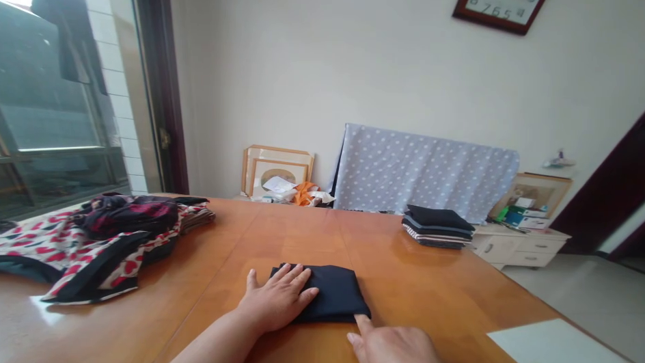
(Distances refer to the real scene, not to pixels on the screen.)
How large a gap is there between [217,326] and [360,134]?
4.419 ft

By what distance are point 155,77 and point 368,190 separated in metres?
1.378

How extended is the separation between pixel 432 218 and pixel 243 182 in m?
1.395

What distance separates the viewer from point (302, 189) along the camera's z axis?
1495mm

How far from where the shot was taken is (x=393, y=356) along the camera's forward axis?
0.218 m

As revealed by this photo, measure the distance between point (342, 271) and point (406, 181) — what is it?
4.151 ft

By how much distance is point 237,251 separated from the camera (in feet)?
1.745

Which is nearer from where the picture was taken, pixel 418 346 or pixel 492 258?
pixel 418 346

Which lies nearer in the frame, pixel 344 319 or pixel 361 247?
pixel 344 319

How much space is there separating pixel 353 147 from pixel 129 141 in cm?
129.0

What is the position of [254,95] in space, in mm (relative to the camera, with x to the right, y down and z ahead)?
(-453, -759, 1649)

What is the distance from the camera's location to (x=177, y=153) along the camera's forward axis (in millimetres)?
1400

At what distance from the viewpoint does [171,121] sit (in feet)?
4.369

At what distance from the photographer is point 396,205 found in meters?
1.578

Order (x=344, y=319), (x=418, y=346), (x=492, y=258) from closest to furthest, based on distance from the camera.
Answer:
(x=418, y=346) < (x=344, y=319) < (x=492, y=258)

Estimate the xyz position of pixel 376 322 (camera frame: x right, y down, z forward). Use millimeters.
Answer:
(96, 333, 338)

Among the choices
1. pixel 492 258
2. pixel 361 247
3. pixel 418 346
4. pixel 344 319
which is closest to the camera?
pixel 418 346

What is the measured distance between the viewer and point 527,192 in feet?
7.733

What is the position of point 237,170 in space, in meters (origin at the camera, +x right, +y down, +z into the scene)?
(-0.628, -0.102, 1.705)

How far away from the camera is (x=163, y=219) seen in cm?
53.0

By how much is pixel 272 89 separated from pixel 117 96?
0.826 m

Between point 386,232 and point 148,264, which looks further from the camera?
point 386,232

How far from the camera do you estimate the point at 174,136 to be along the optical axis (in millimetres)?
1376
